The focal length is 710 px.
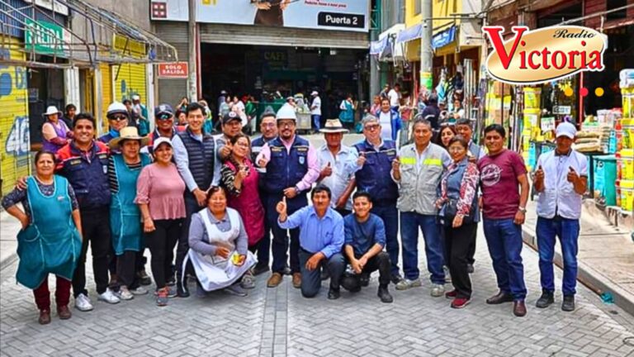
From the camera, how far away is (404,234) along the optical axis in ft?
22.7

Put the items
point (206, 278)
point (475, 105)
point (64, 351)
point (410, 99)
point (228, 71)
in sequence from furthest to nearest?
1. point (228, 71)
2. point (410, 99)
3. point (475, 105)
4. point (206, 278)
5. point (64, 351)

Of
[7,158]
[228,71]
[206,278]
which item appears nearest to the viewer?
[206,278]

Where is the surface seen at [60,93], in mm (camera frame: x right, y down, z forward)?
(-5772, -1905, 16062)

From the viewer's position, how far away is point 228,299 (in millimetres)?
6762

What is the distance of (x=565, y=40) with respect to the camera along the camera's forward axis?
1031 cm

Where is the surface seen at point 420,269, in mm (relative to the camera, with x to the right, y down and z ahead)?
(1137, 1001, 7828)

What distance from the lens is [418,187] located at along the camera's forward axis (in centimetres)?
668

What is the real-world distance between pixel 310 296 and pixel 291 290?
1.06ft

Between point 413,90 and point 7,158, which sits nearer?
point 7,158

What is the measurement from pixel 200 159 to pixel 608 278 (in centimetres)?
417

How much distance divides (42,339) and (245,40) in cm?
2488

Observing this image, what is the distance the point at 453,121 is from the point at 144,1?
19.8 m

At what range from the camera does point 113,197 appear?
6.43m

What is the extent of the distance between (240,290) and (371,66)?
26.9 metres

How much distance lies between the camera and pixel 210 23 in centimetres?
2906

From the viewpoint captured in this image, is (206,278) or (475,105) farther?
(475,105)

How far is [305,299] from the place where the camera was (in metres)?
6.73

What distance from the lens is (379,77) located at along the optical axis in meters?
32.6

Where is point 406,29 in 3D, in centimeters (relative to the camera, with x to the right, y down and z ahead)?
(276, -459, 2195)

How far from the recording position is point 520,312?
6191 mm

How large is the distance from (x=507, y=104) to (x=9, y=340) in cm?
1112
